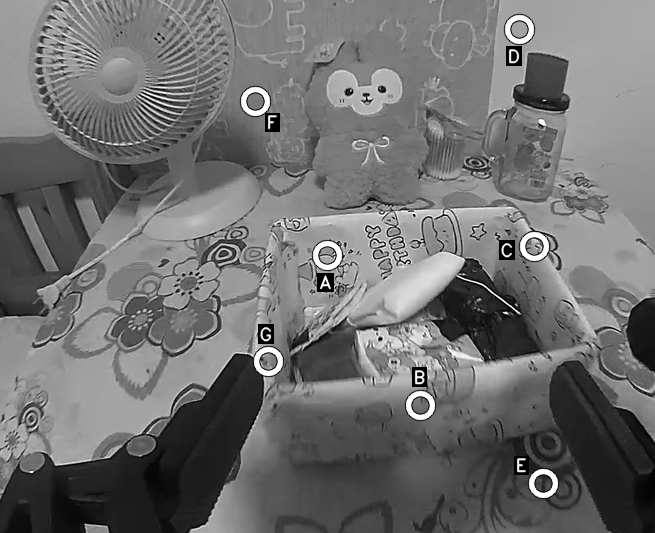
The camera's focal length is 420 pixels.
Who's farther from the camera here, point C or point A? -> point A
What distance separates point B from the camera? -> 0.208 meters
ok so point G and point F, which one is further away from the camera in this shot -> point F
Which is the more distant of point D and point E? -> point D
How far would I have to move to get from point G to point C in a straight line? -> 0.200 meters
